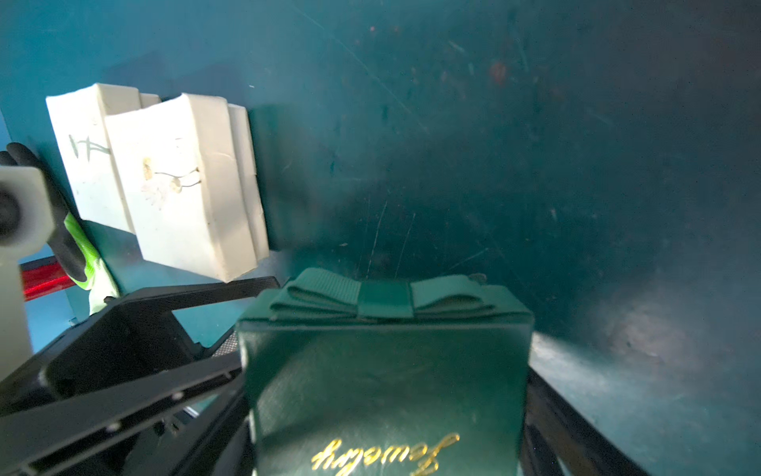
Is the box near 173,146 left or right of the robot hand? For the box near 173,146, it's left.
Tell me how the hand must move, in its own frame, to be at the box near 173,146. It's 4.1 inches left, 2.5 inches up and 2.9 inches forward in the gripper's frame.
